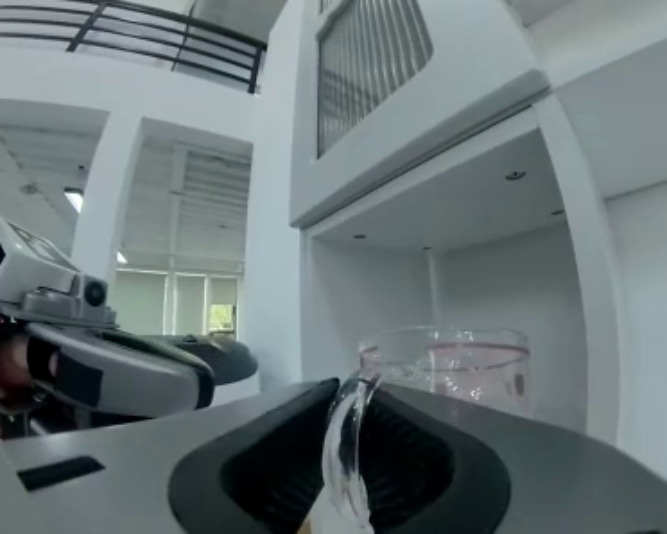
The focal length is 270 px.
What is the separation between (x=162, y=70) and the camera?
1461 millimetres

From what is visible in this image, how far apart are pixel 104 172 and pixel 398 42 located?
5.702 feet

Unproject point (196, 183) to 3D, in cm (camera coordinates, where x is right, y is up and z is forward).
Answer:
(-139.7, 83.1, 253.5)

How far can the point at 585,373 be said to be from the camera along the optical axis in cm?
23.4

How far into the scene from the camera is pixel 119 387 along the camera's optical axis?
108 mm

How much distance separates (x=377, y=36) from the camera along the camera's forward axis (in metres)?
0.220

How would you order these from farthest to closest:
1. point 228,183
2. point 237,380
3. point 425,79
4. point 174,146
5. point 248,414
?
point 228,183 → point 174,146 → point 237,380 → point 425,79 → point 248,414

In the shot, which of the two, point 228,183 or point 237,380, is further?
point 228,183

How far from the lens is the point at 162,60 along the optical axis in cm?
168.8

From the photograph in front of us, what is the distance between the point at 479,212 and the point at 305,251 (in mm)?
202

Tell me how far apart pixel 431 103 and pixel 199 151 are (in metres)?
2.150

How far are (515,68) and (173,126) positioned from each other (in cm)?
199.9

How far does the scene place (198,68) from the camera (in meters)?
1.829

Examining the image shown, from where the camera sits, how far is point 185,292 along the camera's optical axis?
5277 mm

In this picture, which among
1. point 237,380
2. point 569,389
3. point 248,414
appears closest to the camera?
point 248,414

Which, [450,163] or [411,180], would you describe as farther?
[411,180]

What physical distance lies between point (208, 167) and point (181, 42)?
117.4 centimetres

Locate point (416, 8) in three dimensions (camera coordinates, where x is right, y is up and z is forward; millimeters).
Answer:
(68, 222, 169)

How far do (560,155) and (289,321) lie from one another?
2.928 feet

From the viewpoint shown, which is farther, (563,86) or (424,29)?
(424,29)

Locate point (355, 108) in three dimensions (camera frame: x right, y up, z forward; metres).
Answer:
(0.021, 0.157, 0.242)

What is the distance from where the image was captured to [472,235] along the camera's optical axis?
1.061ft

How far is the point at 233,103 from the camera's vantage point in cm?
174.9
